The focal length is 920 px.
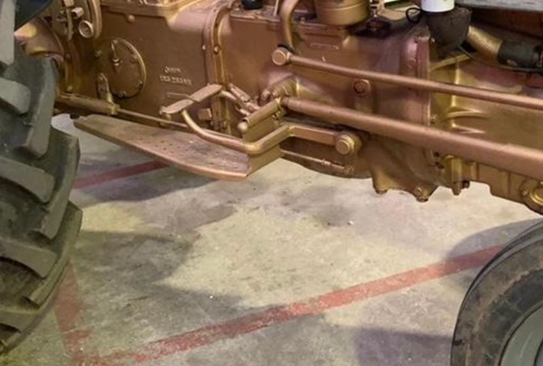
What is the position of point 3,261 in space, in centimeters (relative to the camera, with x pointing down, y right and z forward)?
(15, -50, 173)

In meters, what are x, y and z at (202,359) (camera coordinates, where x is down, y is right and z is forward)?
(0.38, -0.15, 2.03)

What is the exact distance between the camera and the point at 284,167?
2.97 m

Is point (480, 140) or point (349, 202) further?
point (349, 202)

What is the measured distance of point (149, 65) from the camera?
2233 millimetres

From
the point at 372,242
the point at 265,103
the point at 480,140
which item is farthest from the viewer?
the point at 372,242

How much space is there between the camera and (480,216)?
100 inches

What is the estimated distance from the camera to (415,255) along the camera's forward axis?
7.82ft

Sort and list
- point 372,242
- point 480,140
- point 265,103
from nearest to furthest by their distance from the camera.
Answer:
1. point 480,140
2. point 265,103
3. point 372,242

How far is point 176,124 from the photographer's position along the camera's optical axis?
2215mm

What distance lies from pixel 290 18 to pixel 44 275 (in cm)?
71

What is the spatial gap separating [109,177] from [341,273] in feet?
3.30

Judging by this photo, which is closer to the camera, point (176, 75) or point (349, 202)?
point (176, 75)

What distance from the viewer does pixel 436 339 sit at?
6.69 ft

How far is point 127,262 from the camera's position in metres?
2.45

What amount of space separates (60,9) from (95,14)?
11 centimetres

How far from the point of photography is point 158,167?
306 centimetres

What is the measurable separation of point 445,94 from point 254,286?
798 millimetres

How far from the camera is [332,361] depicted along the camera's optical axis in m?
2.00

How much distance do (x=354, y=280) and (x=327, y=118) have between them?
567mm

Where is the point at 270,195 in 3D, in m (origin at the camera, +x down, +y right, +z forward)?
(0.04, 0.00, 2.77)

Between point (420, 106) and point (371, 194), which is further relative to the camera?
point (371, 194)

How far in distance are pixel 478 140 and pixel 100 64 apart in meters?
1.08
